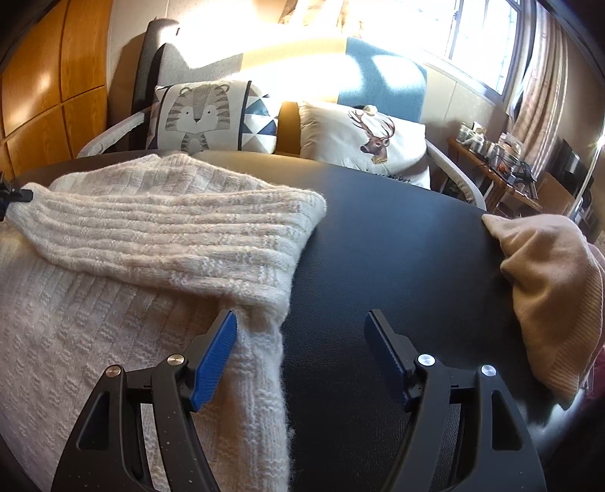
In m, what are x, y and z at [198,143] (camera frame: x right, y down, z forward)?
(-0.339, -0.370, 0.674)

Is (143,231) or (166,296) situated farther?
(143,231)

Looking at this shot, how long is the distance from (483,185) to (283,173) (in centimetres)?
161.6

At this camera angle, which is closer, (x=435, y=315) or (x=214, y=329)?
(x=214, y=329)

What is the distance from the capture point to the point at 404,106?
0.740 metres

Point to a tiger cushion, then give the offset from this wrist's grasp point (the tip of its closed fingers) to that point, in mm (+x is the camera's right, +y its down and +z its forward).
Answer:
(204, 114), offset (-316, -502, 508)

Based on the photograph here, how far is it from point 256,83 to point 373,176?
571 mm

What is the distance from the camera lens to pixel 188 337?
0.128 metres

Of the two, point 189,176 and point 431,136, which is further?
point 431,136

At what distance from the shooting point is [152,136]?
0.647 m

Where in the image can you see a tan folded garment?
(548, 288)

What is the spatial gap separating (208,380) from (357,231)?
0.232 meters

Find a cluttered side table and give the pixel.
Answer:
(499, 151)

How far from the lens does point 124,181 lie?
0.239 m

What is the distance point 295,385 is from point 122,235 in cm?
19.4

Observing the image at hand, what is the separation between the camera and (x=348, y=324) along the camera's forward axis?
180mm

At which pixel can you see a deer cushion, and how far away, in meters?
(363, 136), 0.670 meters

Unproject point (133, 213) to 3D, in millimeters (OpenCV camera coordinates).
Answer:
(-165, -39, 188)

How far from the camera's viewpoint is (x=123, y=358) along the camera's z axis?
0.350ft

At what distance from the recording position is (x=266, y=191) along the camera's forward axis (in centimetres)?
21.9

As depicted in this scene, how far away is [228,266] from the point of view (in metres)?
0.152
